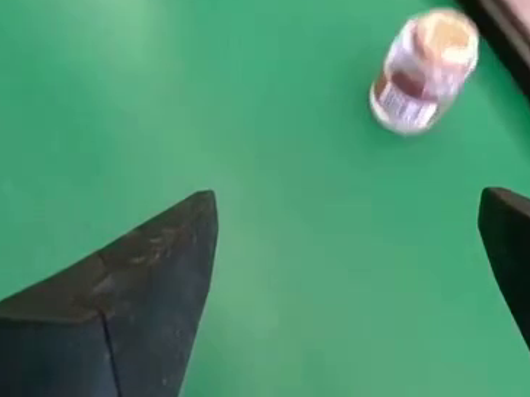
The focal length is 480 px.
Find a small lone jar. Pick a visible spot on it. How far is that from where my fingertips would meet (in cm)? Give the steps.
Where the fingertips would meet: at (345, 216), depth ~ 10.9 cm
Small lone jar: at (421, 70), depth ~ 22.0 cm
Forward = object depth - fingertip depth = 22.0 - 10.9 = 11.1 cm
Right of the fingertips ~ 4.6 cm
Down from the fingertips ~ -4.9 cm
Straight-line distance = sqrt(forward**2 + right**2 + down**2) = sqrt(11.1**2 + 4.6**2 + (-4.9)**2) = 13.0 cm
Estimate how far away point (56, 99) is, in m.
0.24
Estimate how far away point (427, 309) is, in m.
0.21
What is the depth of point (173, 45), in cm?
26.4
